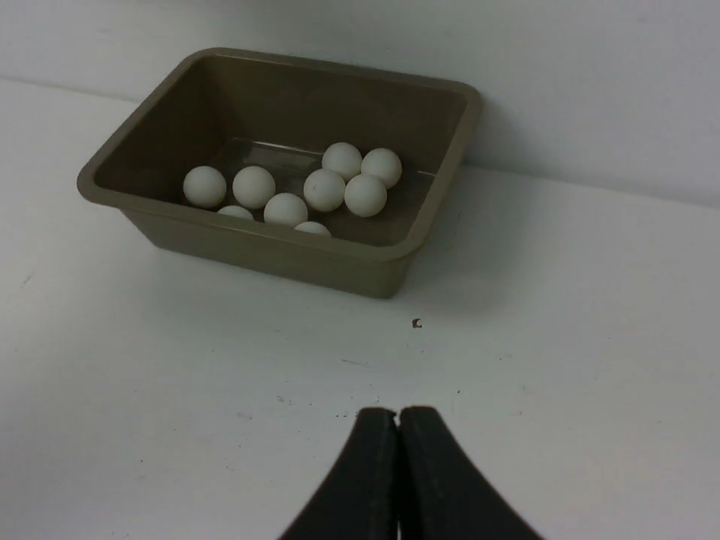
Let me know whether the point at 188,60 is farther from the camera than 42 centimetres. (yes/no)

Yes.

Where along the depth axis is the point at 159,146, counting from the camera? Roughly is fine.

66 centimetres.

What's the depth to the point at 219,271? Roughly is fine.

63 centimetres.

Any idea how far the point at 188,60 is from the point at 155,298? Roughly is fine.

25 centimetres.

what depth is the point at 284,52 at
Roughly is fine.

69 centimetres.

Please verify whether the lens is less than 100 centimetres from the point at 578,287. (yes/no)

Yes.

